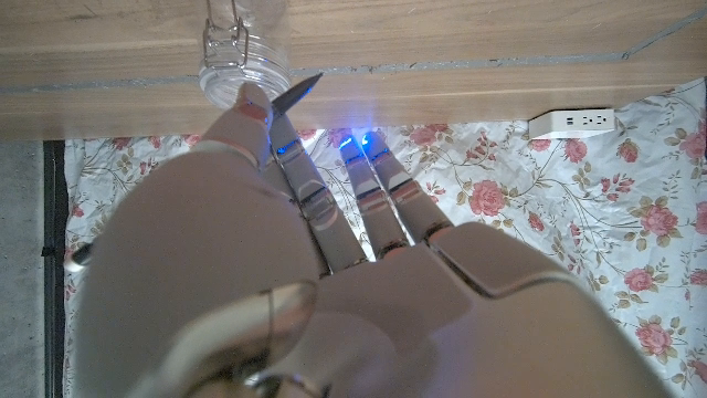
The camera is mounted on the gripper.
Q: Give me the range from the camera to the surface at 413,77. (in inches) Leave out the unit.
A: 15.1
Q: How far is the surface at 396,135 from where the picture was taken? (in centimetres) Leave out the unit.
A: 61.0
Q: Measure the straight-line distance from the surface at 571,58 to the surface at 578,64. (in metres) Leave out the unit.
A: 0.029
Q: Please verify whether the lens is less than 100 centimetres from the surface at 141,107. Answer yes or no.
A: Yes.
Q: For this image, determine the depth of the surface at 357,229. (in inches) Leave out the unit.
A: 23.5
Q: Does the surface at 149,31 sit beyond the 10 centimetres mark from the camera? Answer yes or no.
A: Yes.
